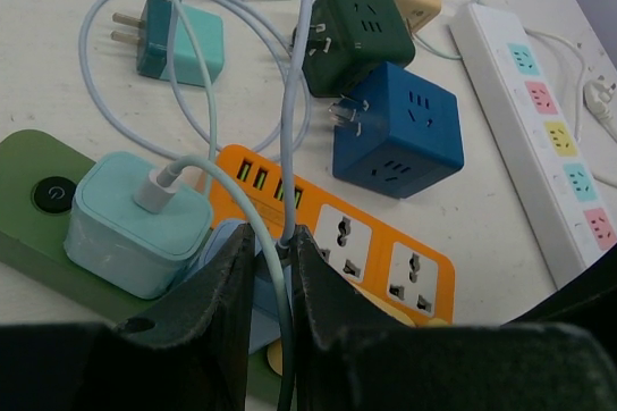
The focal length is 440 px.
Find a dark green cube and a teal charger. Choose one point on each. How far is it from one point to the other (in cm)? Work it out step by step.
Dark green cube: pixel (360, 38), depth ≈ 27.3 cm
Teal charger: pixel (138, 226), depth ≈ 14.6 cm
Difference in the image plane ≈ 13.3 cm
Depth difference = 27.3 − 14.6 = 12.7 cm
Total distance = √(difference in the image plane² + depth difference²) = √(13.3² + 12.7²) = 18.4 cm
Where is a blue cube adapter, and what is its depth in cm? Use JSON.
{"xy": [399, 127], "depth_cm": 25.2}
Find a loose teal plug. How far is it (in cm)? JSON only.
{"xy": [179, 43], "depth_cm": 24.2}
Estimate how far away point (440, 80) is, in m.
0.398
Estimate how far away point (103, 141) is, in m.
0.226
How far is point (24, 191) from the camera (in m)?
0.173
